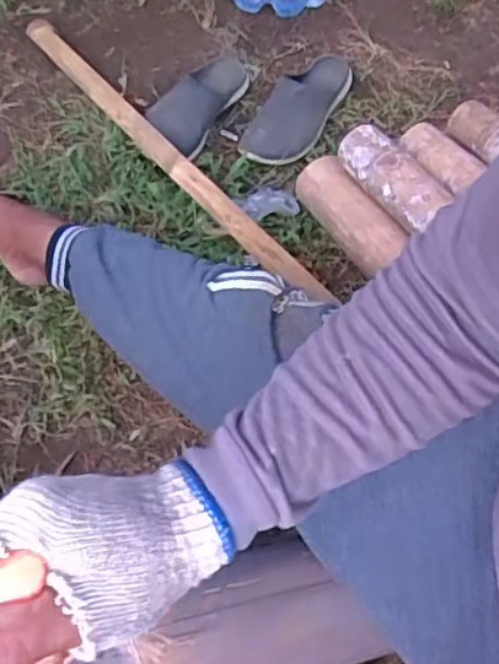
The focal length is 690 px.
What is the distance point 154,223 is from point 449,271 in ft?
2.362

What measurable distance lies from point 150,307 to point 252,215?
362 millimetres

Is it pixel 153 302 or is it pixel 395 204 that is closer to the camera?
pixel 153 302

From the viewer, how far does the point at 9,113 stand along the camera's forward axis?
1.117m

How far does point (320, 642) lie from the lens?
52.8 cm

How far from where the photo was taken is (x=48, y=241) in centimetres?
84.6

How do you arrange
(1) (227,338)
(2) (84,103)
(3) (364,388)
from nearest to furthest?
(3) (364,388)
(1) (227,338)
(2) (84,103)

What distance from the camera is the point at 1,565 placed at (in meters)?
0.320

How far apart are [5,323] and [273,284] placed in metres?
0.383

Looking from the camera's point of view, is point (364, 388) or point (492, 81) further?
point (492, 81)

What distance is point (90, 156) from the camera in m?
1.090

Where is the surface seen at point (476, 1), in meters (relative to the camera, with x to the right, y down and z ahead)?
(0.503, -0.735, 1.434)

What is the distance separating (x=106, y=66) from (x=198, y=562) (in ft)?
3.555

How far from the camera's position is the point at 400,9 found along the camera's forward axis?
140.1cm

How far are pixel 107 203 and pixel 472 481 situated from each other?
73.9 cm

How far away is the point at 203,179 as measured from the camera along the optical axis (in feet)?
3.186

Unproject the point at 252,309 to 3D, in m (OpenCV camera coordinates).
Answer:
(0.003, -0.022, 0.616)

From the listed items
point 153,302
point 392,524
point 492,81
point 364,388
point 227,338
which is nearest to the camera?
point 364,388

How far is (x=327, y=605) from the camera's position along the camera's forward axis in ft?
1.734

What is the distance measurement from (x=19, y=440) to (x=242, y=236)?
0.395 metres

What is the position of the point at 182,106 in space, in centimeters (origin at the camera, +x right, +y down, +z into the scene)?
(-11.3, -38.7, 113.8)

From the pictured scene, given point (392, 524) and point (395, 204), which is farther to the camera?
point (395, 204)

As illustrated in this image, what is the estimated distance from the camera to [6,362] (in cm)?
80.8
